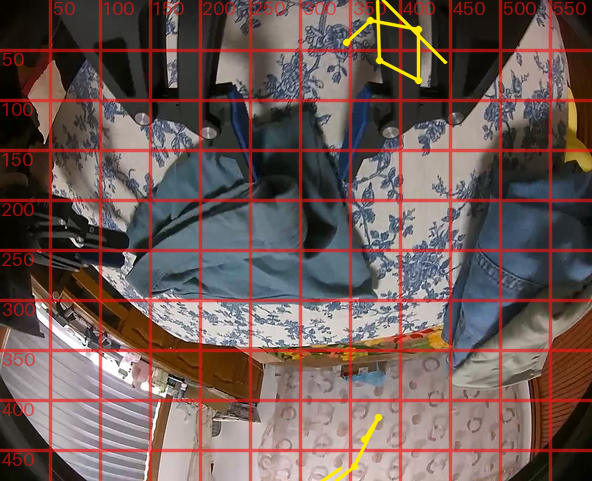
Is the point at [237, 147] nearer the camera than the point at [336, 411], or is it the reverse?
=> point at [237, 147]
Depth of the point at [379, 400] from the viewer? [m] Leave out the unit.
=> 1.428
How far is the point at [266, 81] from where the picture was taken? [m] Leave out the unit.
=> 0.113
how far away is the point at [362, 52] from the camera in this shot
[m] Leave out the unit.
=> 0.094
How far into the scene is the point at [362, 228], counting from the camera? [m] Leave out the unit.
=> 0.180
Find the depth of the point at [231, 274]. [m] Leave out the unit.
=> 0.218
